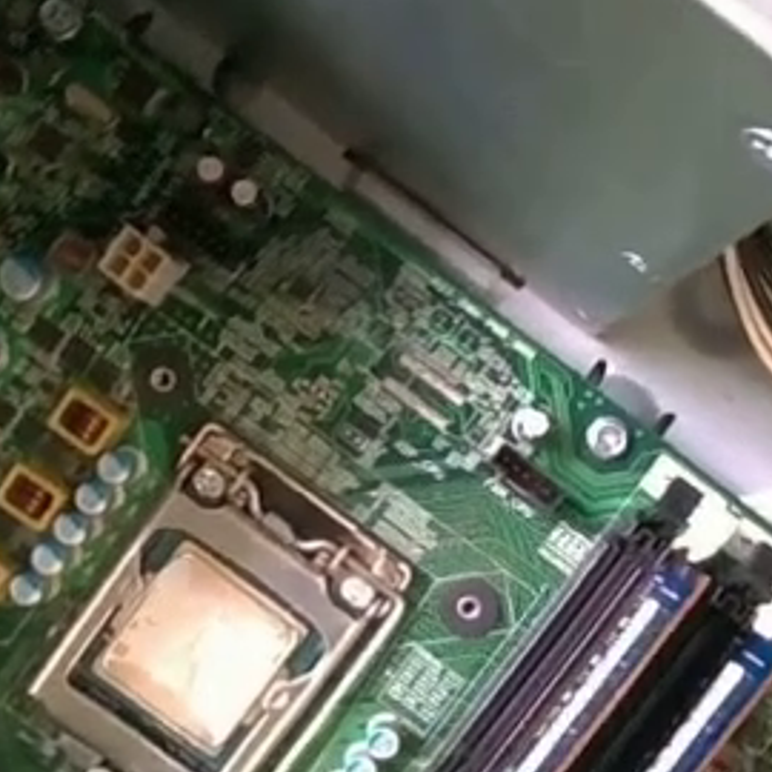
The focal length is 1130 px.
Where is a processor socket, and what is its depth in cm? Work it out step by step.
Location: (247, 607)
Opposite edges: (120, 770), (320, 499)
Size in the image = √((320 - 120)² + (770 - 499)²) = 337 px
Real size ≈ 6.7 cm
Depth = focal length · real size / size in the image = 1130 · 6.7 / 337 = 22.5 cm
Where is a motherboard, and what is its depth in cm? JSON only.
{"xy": [112, 616], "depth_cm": 22.0}
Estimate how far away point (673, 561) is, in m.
0.212
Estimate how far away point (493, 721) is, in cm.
22.2
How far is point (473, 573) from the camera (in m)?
0.225
